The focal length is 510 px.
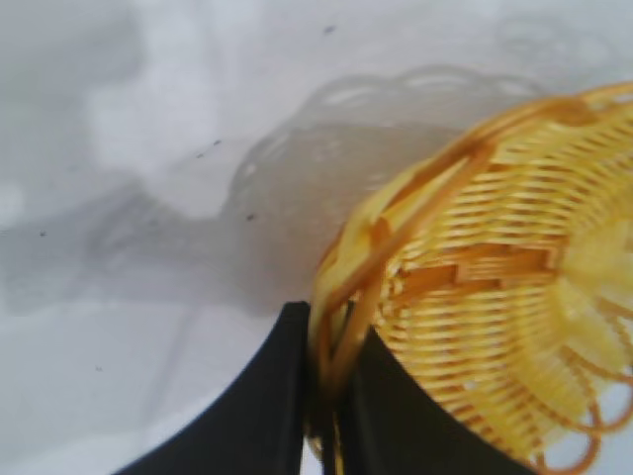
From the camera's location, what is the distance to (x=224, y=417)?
7.4cm

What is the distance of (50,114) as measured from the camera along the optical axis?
13.4cm

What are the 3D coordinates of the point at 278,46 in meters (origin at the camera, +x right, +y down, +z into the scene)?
(-0.013, -0.054, 0.154)

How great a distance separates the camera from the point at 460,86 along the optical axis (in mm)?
185

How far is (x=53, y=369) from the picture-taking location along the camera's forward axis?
0.497 ft

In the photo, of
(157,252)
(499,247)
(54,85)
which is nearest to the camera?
(54,85)

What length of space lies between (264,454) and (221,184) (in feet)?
0.346

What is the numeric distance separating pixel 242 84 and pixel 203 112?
1.5cm

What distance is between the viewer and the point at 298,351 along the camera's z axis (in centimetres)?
9.5

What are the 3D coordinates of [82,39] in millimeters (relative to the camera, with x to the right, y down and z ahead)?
(-62, -48, 133)

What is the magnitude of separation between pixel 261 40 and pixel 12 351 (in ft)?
0.375

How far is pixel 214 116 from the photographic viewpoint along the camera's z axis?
15.2 centimetres

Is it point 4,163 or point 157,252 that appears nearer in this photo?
point 4,163

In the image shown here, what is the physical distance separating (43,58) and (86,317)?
72 millimetres

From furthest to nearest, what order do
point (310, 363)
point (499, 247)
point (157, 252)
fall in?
point (499, 247) → point (157, 252) → point (310, 363)

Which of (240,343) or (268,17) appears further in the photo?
(240,343)

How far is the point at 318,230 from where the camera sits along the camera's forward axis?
6.96 inches

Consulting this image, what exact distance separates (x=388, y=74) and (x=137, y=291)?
0.107m

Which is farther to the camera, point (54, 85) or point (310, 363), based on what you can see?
point (54, 85)

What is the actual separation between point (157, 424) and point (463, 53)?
16.4 cm

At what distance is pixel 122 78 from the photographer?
0.139 metres

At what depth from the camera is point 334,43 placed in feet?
0.530

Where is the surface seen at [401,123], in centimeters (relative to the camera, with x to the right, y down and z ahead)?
(2.7, -3.5, 17.9)
